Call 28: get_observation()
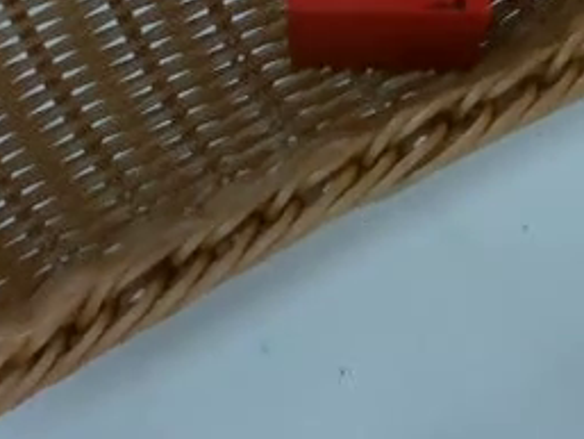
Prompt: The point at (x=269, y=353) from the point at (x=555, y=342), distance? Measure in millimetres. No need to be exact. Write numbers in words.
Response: One hundred one millimetres

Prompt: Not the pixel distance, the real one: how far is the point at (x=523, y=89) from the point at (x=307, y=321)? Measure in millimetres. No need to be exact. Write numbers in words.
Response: One hundred fifty-five millimetres

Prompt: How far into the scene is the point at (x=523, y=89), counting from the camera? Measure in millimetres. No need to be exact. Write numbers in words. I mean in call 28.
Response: Three hundred sixty-six millimetres

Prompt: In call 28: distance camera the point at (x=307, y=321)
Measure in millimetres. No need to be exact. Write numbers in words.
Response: Four hundred ninety-two millimetres

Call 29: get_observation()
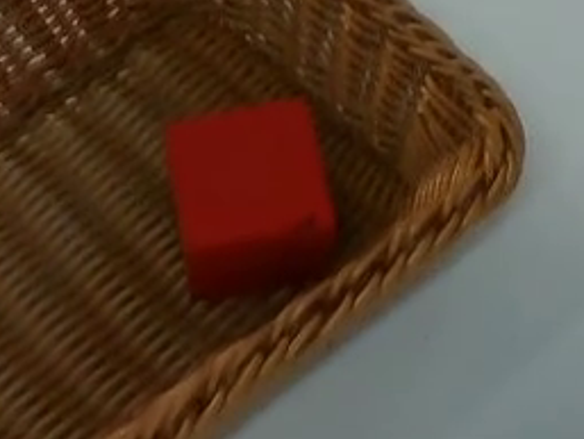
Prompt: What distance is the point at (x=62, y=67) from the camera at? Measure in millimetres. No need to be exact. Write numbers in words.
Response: Five hundred forty-four millimetres

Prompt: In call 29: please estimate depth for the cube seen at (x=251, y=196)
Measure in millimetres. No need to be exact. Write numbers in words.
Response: Four hundred fifty-nine millimetres

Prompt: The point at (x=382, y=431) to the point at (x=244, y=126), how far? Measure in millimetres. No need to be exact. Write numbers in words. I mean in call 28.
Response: One hundred nineteen millimetres

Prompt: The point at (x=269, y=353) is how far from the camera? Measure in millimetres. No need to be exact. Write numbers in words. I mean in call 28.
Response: Four hundred eighty-nine millimetres

